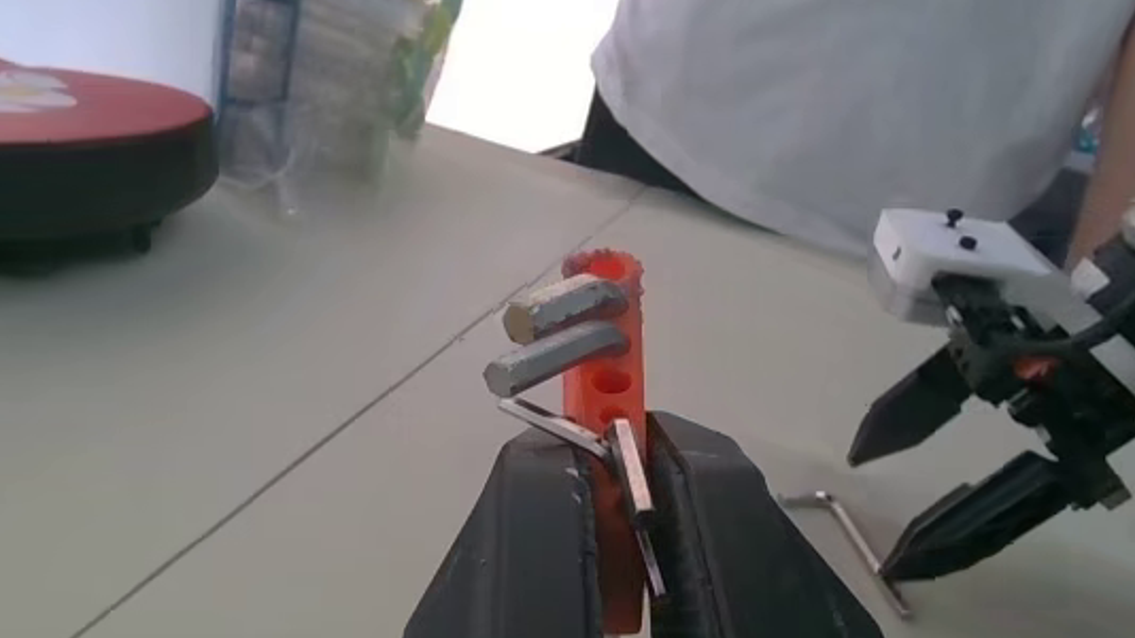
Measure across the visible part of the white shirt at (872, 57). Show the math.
True size: about 39.2 cm
Edges: (594, 57), (1110, 57)
Apparent size = 1110 - 594 = 516 px
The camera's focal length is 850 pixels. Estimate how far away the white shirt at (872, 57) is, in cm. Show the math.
Depth = focal length * true size / apparent size = 850 * 39.2 / 516 = 64.6 cm
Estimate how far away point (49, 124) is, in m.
0.41
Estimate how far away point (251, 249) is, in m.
0.49
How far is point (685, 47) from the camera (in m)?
0.69
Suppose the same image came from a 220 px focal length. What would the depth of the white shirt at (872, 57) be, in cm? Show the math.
Depth = focal length * true size / apparent size = 220 * 39.2 / 516 = 16.7 cm
